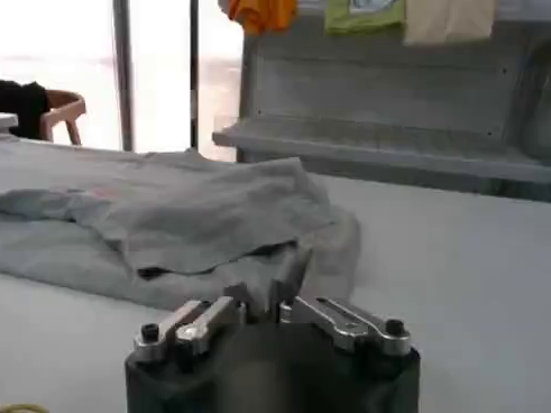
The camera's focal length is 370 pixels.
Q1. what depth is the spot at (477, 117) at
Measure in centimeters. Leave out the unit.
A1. 129.3

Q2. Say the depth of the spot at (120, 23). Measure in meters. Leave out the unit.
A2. 1.654

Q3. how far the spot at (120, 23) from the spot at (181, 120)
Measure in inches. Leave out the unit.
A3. 19.9

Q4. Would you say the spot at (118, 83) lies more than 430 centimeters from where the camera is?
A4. no

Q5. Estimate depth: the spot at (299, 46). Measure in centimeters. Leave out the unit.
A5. 133.0

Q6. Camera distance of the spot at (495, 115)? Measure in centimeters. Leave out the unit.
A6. 128.0

